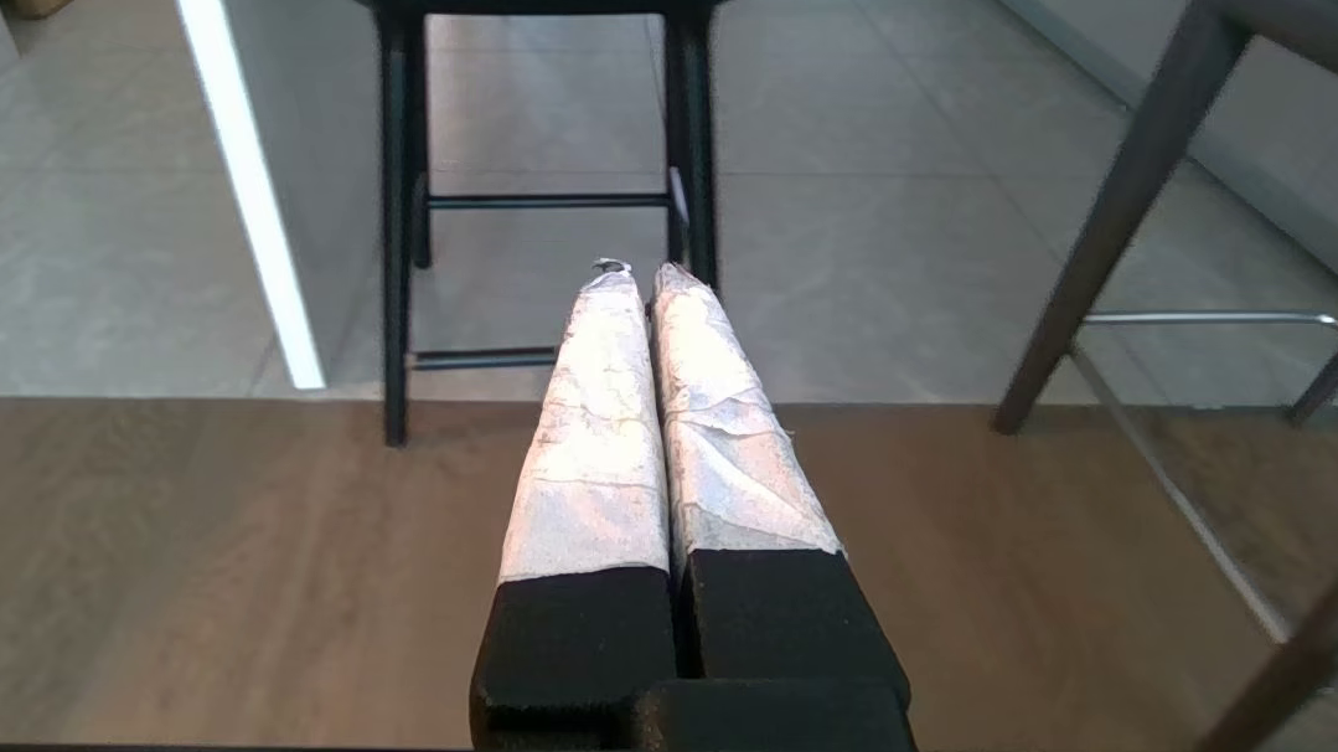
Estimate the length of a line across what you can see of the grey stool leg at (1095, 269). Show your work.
True span ≈ 50.6 cm
Edge pixels: (1014, 432), (1222, 17)
Span in the image = √((1222 - 1014)² + (432 - 17)²) = 464 px
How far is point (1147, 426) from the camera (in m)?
1.036
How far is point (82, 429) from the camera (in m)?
1.021
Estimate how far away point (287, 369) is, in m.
1.103
